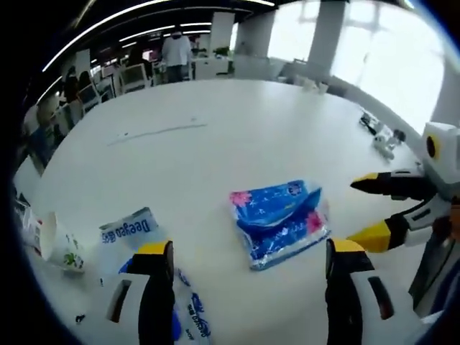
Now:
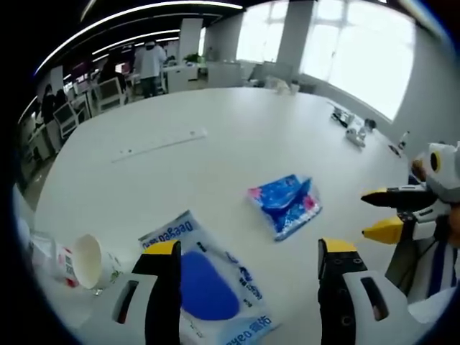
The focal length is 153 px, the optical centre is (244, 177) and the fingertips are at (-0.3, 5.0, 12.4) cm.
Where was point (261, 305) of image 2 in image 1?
[205, 343]
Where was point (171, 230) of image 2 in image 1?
[126, 226]
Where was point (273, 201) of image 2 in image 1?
[262, 215]
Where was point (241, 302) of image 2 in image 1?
[183, 332]
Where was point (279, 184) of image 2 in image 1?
[278, 191]
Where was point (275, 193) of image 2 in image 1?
[269, 203]
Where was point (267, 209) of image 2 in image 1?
[246, 226]
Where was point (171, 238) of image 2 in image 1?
[126, 235]
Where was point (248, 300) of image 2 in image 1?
[191, 331]
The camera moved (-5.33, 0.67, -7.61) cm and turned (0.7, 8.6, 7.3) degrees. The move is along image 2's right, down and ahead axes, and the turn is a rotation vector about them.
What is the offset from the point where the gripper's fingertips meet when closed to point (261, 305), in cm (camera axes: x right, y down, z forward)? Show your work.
In image 1: (205, 343)
Lens distortion: too large to triangulate
Estimated depth ≈ 15.2 cm
Right of the camera ≈ 2.2 cm
Down from the camera ≈ 17.3 cm
From the fingertips = (right, down, depth) - fingertips = (2.2, 17.3, 15.2) - (-0.3, 5.0, 12.4) = (2.5, 12.3, 2.8) cm
Is that point where the fingertips would close? no
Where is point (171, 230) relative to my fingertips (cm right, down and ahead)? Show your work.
In image 1: (126, 226)
Lens distortion: too large to triangulate
Estimated depth ≈ 19.9 cm
Right of the camera ≈ -10.9 cm
Down from the camera ≈ 7.8 cm
From the fingertips = (right, down, depth) - fingertips = (-10.9, 7.8, 19.9) - (-0.3, 5.0, 12.4) = (-10.6, 2.8, 7.5) cm
Is that point where the fingertips would close? no
